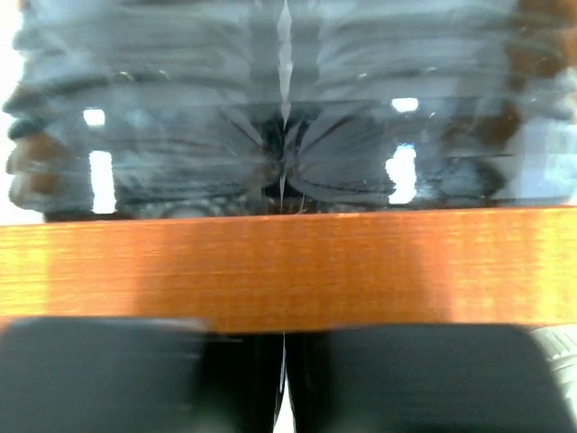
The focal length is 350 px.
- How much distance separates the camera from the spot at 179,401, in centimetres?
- 4.9 centimetres
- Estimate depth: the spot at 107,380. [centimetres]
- 3.1 centimetres
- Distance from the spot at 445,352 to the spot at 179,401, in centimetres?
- 3.7 centimetres
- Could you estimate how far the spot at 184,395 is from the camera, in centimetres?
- 5.1 centimetres
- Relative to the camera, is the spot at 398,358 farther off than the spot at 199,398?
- No
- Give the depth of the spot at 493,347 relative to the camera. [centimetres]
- 3.2 centimetres
